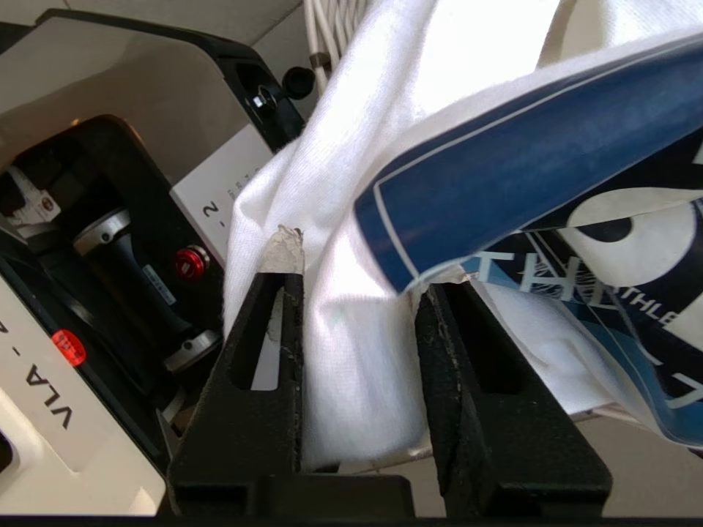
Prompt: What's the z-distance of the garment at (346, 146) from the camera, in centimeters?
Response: Approximately 13.2 centimeters.

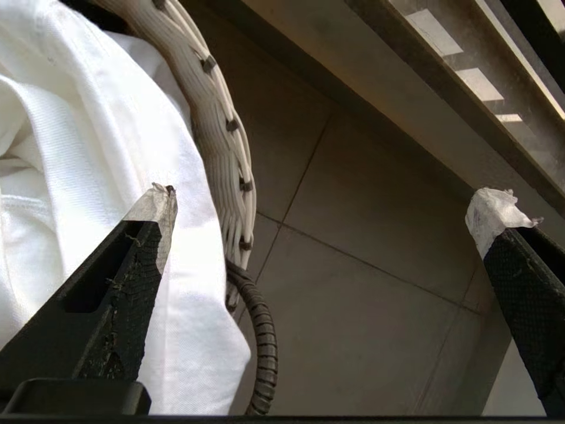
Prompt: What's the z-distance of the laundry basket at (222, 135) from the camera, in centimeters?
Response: Approximately 23.5 centimeters.

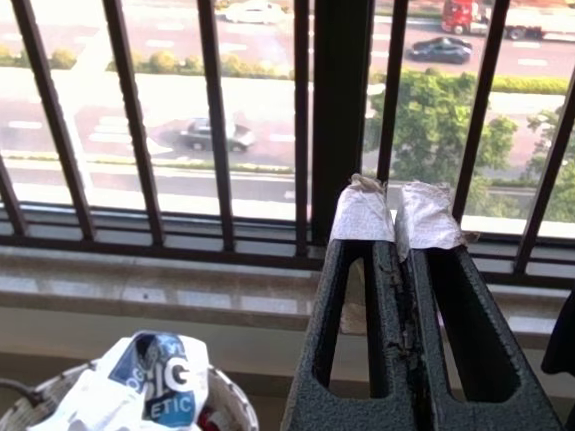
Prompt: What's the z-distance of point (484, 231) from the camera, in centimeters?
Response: Approximately 110.0 centimeters.

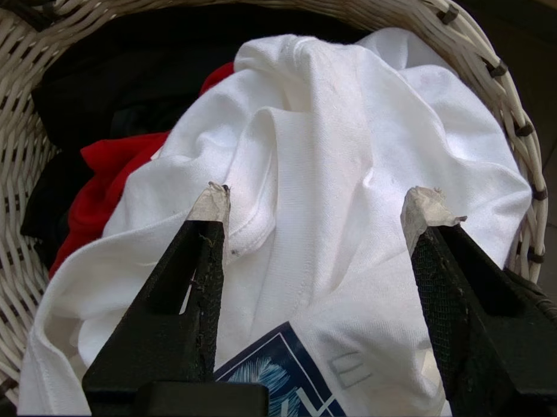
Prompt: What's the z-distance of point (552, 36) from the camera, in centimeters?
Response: Approximately 48.3 centimeters.

